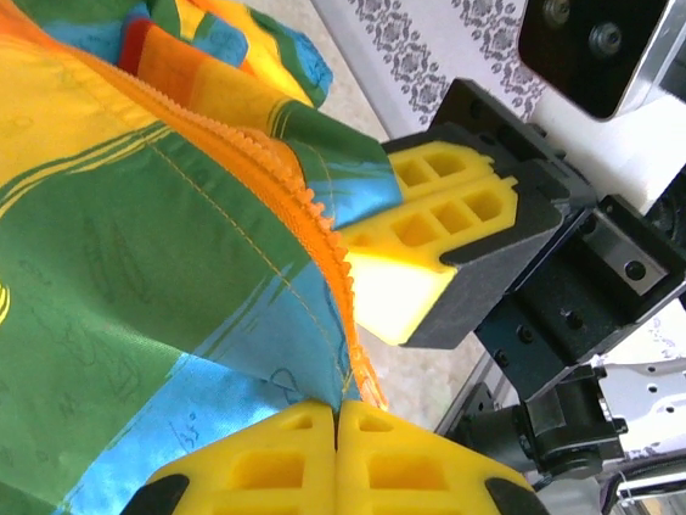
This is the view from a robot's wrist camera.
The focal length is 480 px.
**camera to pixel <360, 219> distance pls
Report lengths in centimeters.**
12.7 centimeters

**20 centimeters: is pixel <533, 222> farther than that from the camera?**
no

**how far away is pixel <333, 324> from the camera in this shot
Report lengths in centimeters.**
8.9 centimeters

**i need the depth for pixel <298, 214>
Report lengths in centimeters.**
9.6 centimeters

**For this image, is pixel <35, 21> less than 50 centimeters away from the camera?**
yes

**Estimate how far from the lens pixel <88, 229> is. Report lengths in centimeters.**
8.8 centimeters

